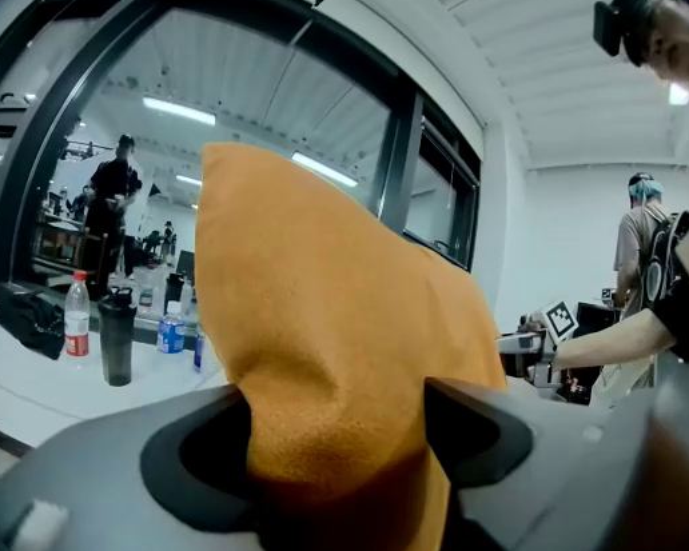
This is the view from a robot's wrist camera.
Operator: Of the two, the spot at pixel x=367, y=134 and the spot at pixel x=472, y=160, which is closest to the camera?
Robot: Comparing the spot at pixel x=367, y=134 and the spot at pixel x=472, y=160, the smaller distance from the camera belongs to the spot at pixel x=472, y=160.
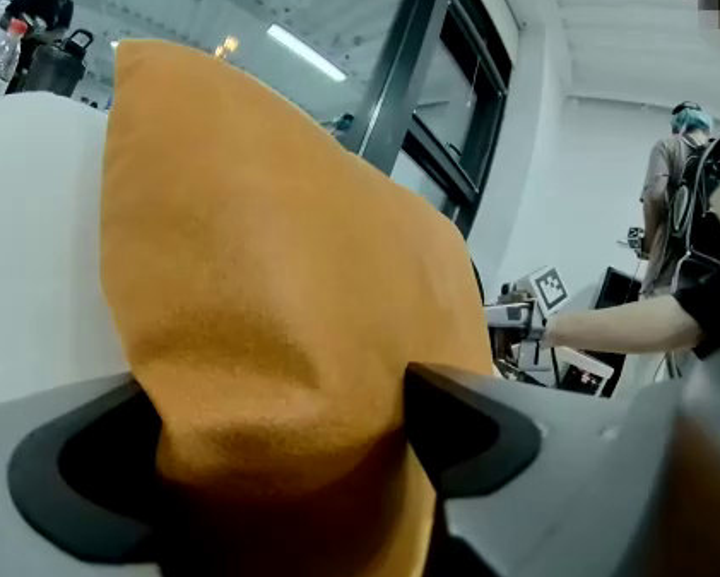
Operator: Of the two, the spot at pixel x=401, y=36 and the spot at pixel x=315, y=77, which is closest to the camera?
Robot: Comparing the spot at pixel x=401, y=36 and the spot at pixel x=315, y=77, the smaller distance from the camera belongs to the spot at pixel x=401, y=36.
